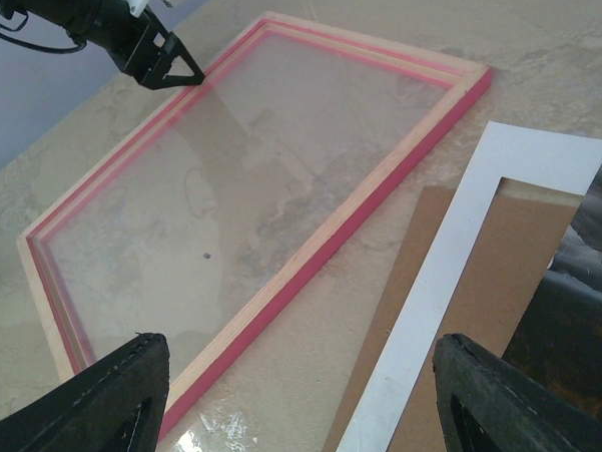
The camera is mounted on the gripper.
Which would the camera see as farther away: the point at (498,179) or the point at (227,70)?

I think the point at (227,70).

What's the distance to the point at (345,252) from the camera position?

About 30.6 centimetres.

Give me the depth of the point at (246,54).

The point at (246,54) sits about 51.9 centimetres away.

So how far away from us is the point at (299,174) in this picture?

Roughly 36.7 centimetres from the viewpoint.

